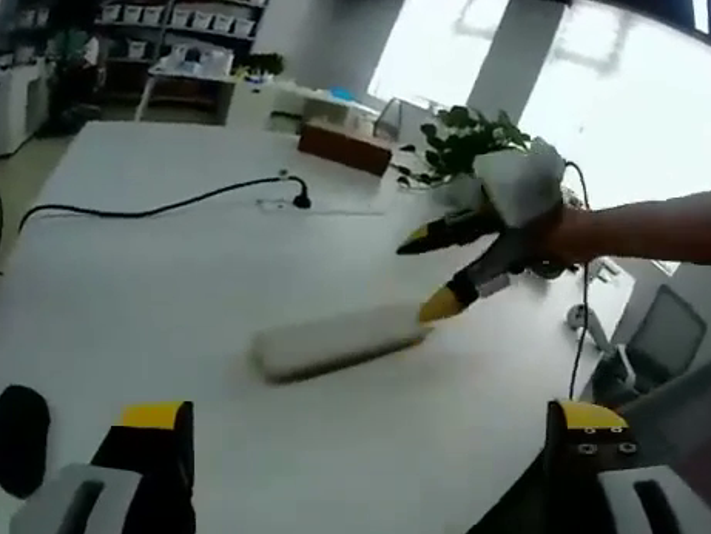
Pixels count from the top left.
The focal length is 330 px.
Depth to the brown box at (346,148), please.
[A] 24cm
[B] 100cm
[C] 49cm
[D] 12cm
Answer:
B
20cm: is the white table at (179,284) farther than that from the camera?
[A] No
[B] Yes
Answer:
B
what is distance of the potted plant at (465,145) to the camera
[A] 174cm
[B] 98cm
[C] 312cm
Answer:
B
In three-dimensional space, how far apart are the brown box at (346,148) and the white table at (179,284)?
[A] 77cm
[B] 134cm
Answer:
A
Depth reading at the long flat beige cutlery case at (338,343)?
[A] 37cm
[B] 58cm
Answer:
A
